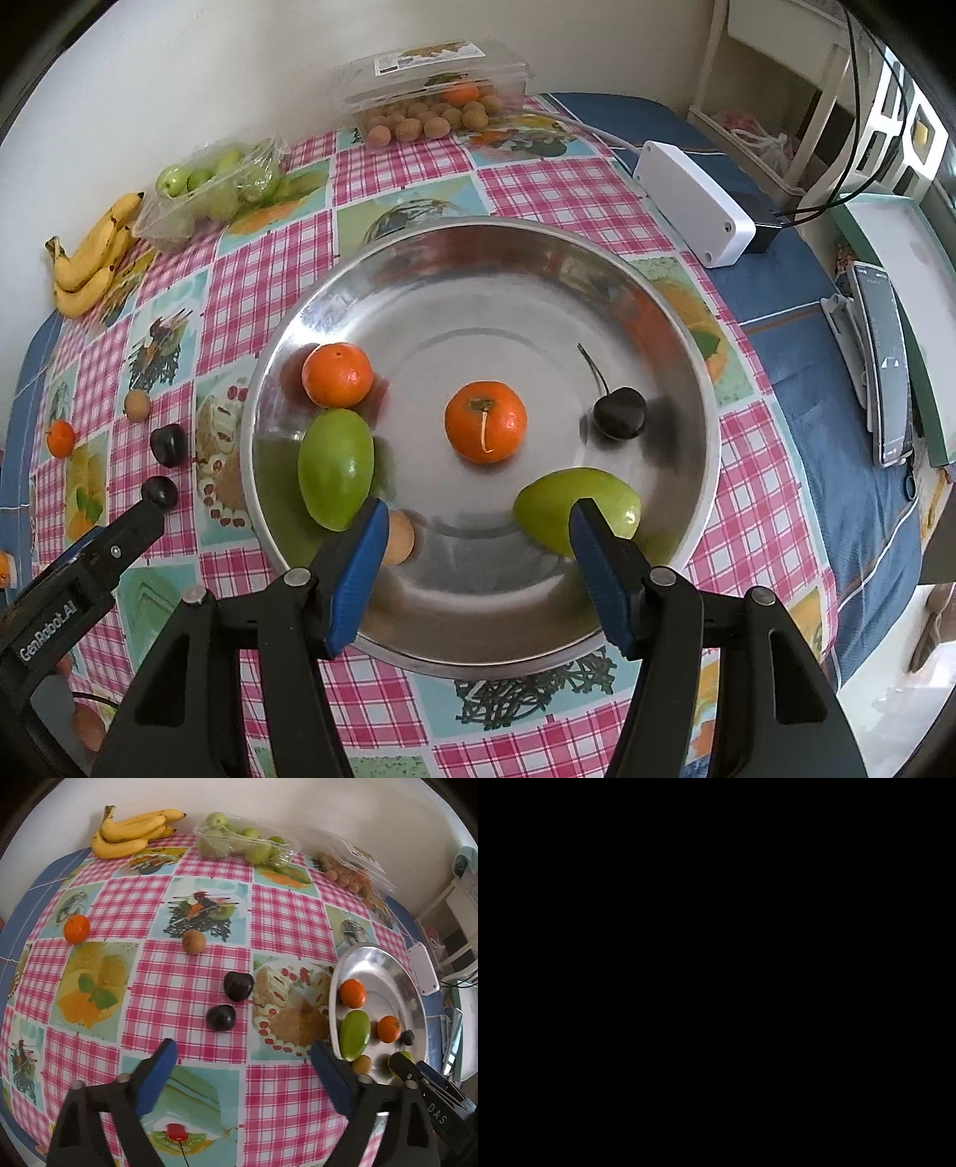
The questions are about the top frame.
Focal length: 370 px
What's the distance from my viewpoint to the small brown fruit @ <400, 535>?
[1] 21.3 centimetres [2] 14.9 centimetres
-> 2
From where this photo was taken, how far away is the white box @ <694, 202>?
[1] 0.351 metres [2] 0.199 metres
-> 2
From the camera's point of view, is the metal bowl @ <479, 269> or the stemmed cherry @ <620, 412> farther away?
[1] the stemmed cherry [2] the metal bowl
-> 2
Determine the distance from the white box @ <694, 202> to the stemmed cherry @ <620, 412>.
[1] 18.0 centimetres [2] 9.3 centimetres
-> 1
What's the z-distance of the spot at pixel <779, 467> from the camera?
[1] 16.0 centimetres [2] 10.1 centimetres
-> 1
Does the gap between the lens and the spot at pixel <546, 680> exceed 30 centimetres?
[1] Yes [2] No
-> 2
